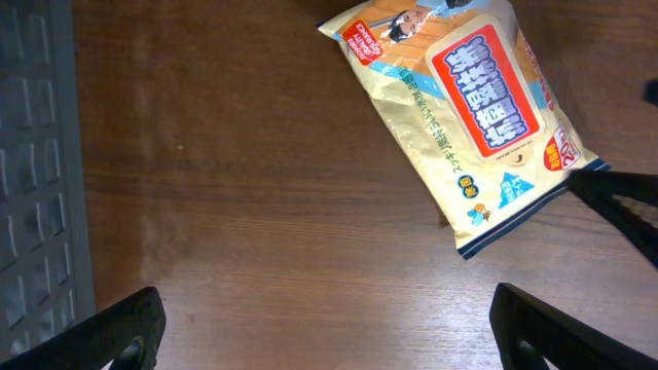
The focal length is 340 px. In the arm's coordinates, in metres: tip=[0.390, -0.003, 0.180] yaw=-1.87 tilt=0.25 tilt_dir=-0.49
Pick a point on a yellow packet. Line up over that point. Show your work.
Yellow packet: at (439, 54)
Where the gripper would land: (318, 179)
Offset right in the picture ≈ 0.084 m
Offset up in the picture ≈ 0.095 m
Picture right, in the arm's axes = (cos(yaw), sin(yaw)) = (cos(-1.87), sin(-1.87)) = (-0.295, -0.956)
Picture up, in the arm's axes = (-sin(yaw), cos(yaw)) = (0.956, -0.295)
Move = offset right · picture right + offset up · picture up = 0.084 · (-0.295, -0.956) + 0.095 · (0.956, -0.295) = (0.066, -0.108) m
Goal = tip + move = (0.390, -0.003) + (0.066, -0.108) = (0.456, -0.111) m
Length of the move = √(0.066² + (-0.108)²) = 0.127 m
Lined up before the move (within 0.02 m)? 0.127 ≥ 0.02, so no
